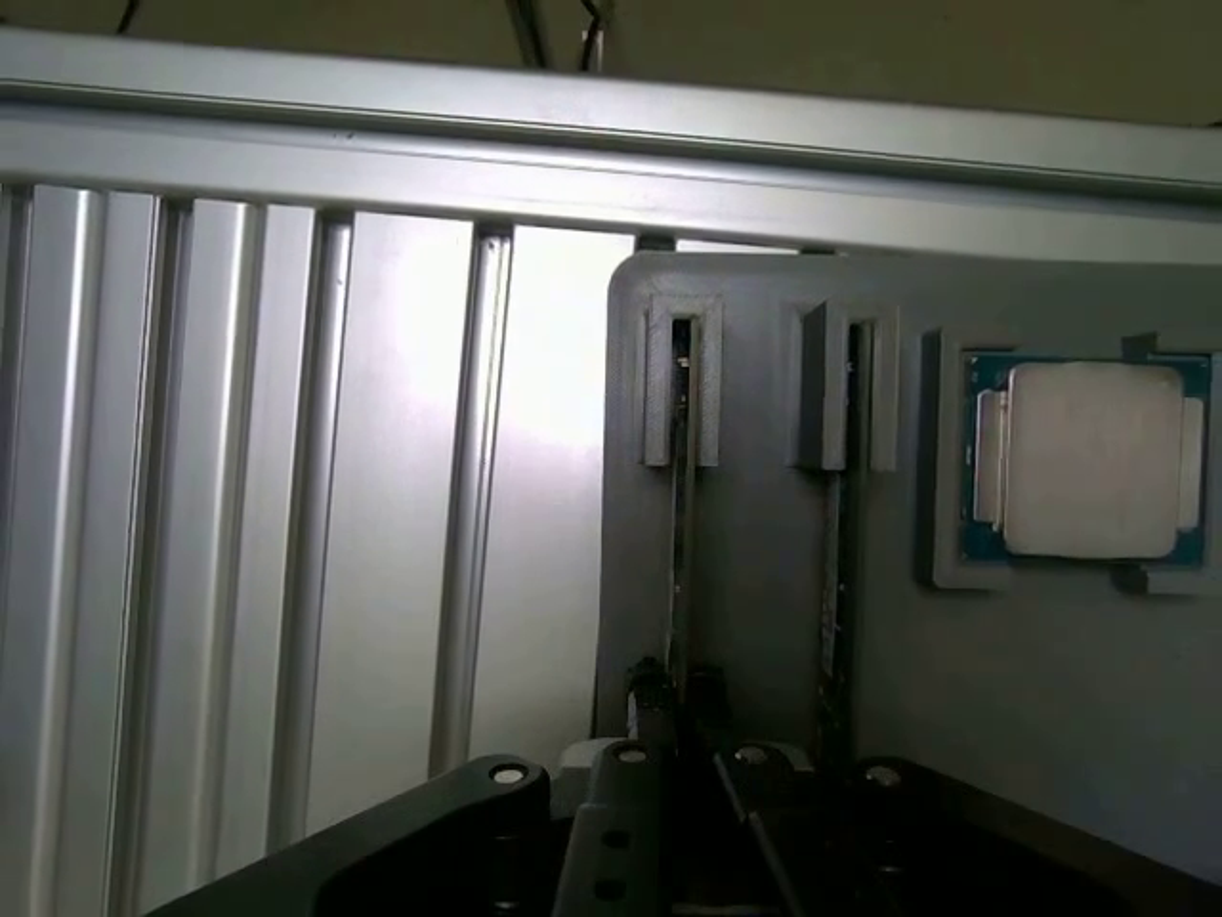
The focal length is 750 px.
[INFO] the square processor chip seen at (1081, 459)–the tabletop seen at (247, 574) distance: 195 mm.
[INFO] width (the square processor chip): 51 mm.
